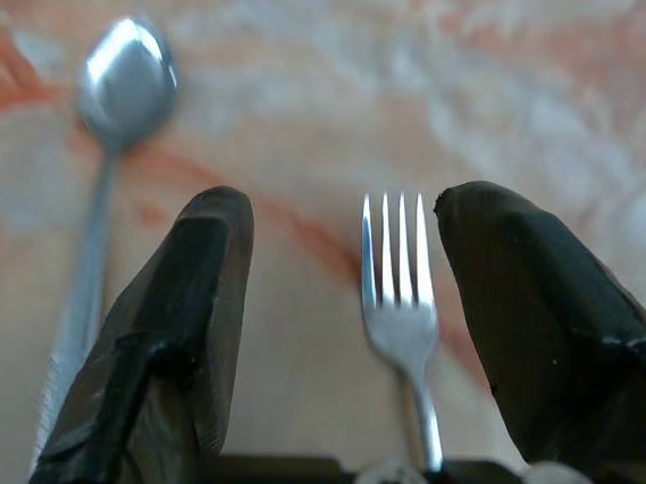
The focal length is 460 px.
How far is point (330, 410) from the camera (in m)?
0.116
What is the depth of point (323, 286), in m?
0.138
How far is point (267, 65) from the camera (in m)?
0.203
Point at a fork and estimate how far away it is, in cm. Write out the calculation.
Position in the image: (402, 330)
Edges: (368, 335), (438, 329)
Apparent size = sqrt((438 - 368)**2 + (335 - 329)**2) = 70 px
Actual size ~ 2.0 cm
Distance = focal length * actual size / apparent size = 460 * 2.0 / 70 = 13.1 cm
